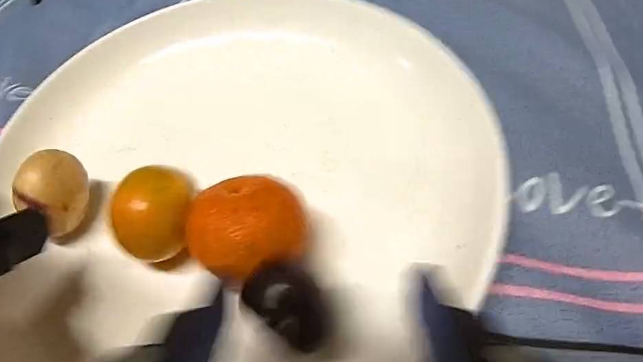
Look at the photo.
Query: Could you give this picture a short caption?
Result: Small round fruits on a plate
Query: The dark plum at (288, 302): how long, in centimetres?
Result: Estimated 3.1 cm.
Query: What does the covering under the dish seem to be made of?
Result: It seems to be made of fabric.
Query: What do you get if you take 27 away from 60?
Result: Thirty-three
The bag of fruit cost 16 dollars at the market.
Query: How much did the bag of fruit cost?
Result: The bag of fruit cost 16 dollars.
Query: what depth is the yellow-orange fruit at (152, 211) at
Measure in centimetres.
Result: Close to 14.8 cm.
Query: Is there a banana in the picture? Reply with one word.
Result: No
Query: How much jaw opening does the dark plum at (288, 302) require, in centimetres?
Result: Something like 2.1 cm.
